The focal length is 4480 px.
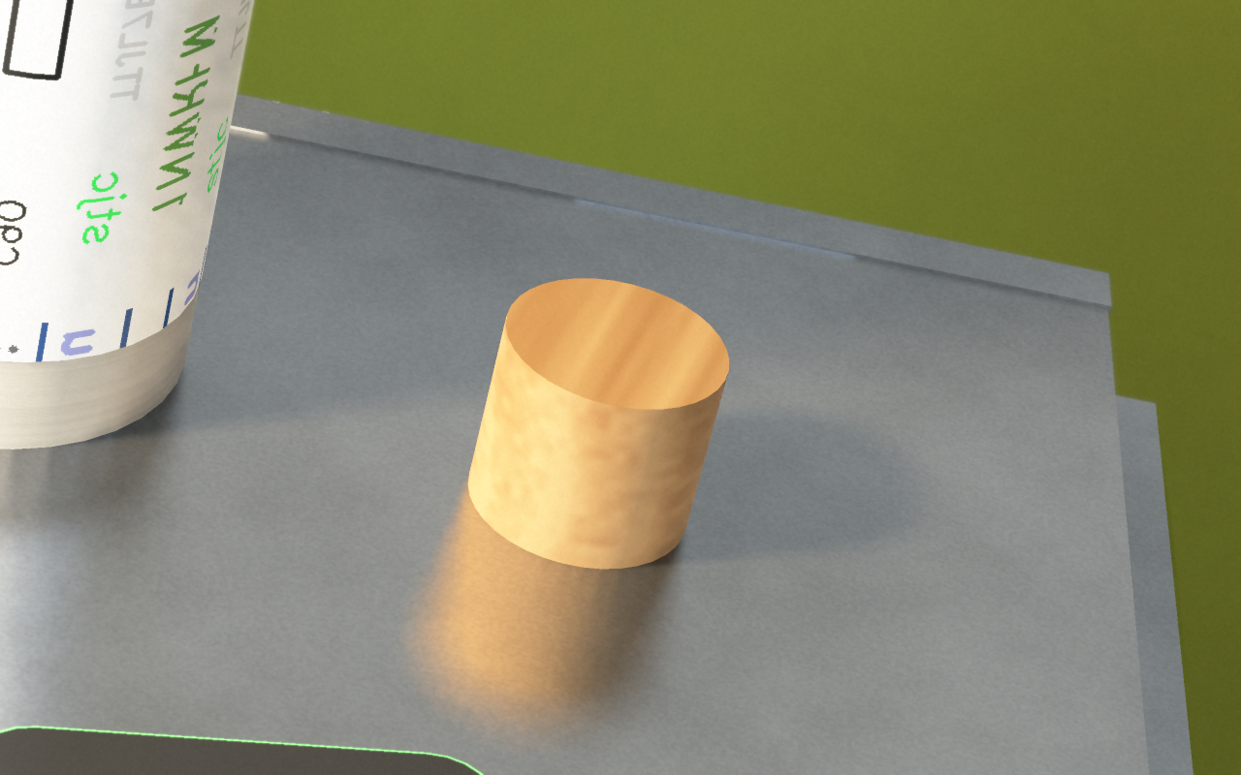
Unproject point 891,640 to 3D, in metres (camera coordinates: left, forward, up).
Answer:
(-0.038, 0.633, -0.036)

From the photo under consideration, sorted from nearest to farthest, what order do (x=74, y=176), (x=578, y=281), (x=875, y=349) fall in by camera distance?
(x=74, y=176)
(x=578, y=281)
(x=875, y=349)

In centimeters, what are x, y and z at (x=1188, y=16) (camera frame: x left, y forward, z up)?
(-15.1, 118.9, 9.8)

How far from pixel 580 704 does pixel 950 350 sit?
121 millimetres

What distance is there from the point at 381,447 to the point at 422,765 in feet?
0.270

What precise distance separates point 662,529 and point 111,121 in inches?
3.89

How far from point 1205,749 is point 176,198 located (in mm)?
719

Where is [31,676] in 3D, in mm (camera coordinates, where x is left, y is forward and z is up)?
(77, 585, -38)

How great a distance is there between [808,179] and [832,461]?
60.2cm

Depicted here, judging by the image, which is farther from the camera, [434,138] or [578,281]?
[434,138]

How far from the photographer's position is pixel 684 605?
0.629 meters

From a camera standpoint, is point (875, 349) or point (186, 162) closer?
point (186, 162)

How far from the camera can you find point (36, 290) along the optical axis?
0.611m

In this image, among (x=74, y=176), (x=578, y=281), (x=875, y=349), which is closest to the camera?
(x=74, y=176)

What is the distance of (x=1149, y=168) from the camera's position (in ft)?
3.981

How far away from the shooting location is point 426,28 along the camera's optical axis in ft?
4.272

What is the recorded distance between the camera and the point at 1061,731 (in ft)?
2.045

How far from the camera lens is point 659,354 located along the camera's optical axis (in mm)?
629

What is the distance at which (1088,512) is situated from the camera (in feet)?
2.199

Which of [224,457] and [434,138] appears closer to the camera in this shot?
[224,457]

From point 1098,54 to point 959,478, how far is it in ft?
1.806

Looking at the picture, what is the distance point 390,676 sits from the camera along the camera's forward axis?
0.602 metres

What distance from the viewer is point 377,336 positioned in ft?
2.195
